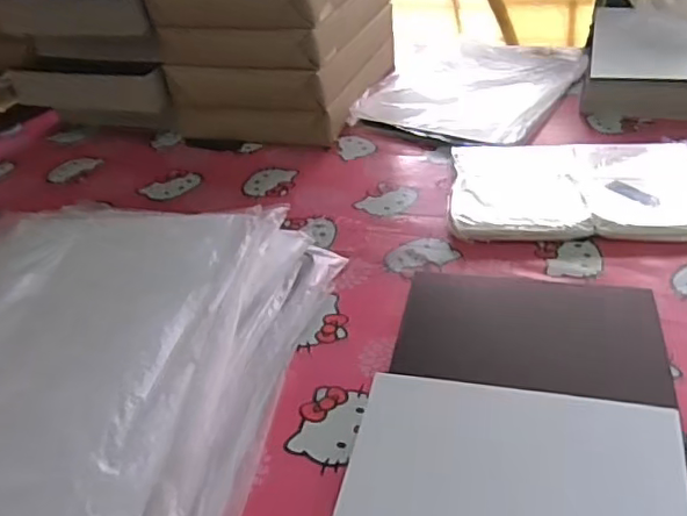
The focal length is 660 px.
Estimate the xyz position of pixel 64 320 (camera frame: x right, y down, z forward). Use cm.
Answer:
(-25.3, 5.4, 64.5)

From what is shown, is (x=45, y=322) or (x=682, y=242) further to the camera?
(x=682, y=242)

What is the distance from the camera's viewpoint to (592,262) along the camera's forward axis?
720 millimetres

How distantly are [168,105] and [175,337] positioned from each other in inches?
25.34

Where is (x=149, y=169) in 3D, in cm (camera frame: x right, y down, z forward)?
(-29.1, -13.8, 102.9)

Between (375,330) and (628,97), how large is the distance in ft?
2.05

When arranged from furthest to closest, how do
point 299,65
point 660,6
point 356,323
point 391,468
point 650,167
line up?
point 660,6 > point 299,65 > point 650,167 > point 356,323 > point 391,468

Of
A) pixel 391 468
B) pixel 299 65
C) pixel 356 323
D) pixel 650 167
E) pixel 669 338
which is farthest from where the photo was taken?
pixel 299 65

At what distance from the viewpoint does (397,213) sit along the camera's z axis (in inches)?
33.66

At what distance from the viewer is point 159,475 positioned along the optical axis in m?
0.49

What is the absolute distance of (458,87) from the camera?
114.9cm

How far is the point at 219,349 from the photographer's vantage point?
0.59m

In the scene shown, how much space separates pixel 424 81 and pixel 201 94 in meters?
0.39

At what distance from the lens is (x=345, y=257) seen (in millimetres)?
777

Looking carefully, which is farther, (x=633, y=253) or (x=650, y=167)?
(x=650, y=167)

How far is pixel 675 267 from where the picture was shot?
2.256 ft

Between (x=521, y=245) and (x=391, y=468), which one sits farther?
(x=521, y=245)

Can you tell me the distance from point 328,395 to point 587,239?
13.87 inches

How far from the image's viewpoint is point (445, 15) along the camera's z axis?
187.4 cm

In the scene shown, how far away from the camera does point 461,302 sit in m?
0.69

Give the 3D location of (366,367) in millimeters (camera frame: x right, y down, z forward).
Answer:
(24, 103, 637)

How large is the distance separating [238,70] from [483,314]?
0.57 metres

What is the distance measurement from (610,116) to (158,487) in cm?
84.2
